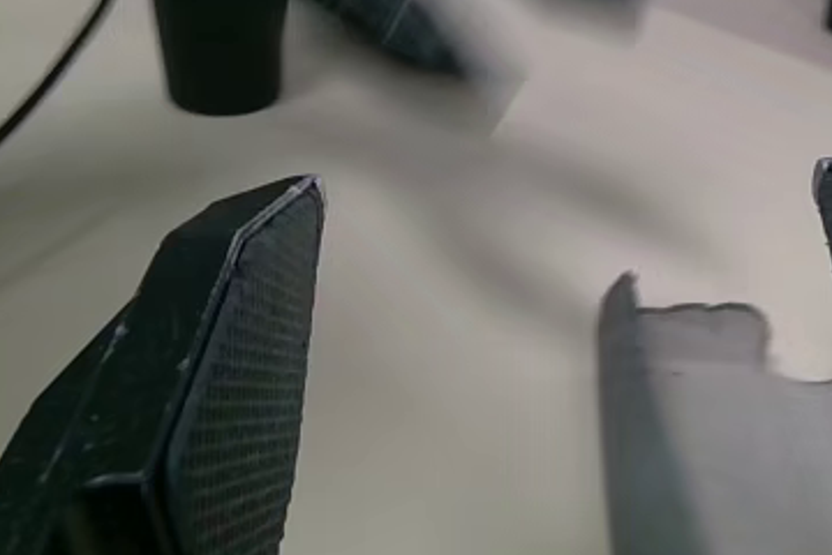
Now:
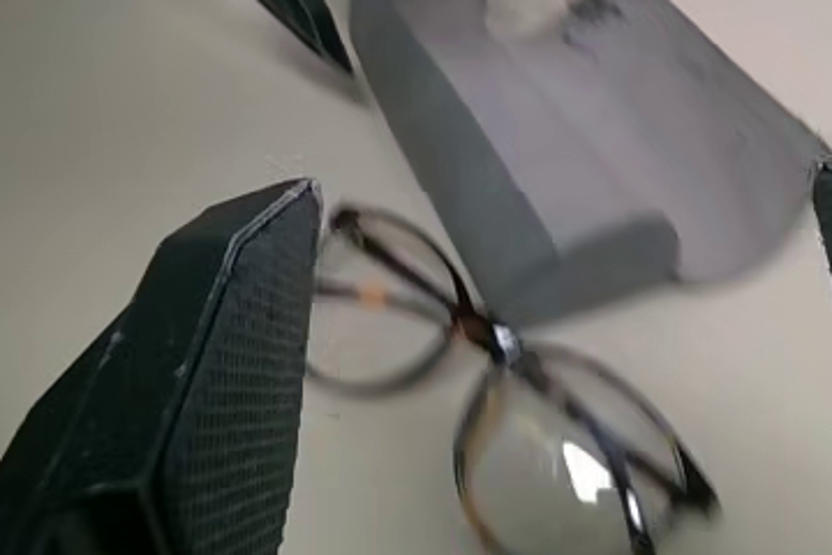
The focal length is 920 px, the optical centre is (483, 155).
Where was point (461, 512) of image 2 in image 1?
out of view
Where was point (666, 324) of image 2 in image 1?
out of view
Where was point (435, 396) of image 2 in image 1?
out of view
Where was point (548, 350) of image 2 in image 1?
out of view
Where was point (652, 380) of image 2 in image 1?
out of view
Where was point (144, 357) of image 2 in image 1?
on the gripper
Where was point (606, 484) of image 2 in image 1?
out of view
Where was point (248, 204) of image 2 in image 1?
on the gripper
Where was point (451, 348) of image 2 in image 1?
out of view
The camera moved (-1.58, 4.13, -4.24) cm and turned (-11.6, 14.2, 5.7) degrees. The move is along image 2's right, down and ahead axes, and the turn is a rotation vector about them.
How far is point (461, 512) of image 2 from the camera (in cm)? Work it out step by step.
Match in image 1: out of view, so can't triangulate
Depth ≈ 21.6 cm
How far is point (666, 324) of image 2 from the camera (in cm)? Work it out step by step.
Match in image 1: out of view, so can't triangulate
Depth ≈ 26.8 cm
